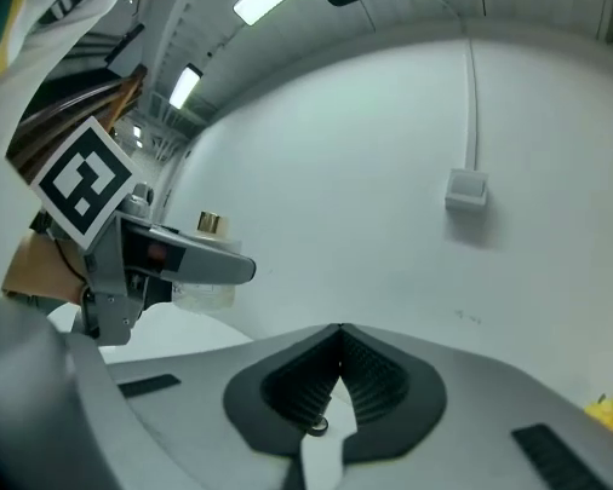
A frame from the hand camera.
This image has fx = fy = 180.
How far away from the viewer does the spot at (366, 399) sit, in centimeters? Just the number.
7.8
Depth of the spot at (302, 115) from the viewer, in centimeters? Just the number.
76.1
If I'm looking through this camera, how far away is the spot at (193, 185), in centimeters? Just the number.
168.0
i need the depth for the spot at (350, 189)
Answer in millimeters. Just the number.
498
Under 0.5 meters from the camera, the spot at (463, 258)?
Yes.
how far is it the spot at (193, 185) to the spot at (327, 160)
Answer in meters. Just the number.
1.660
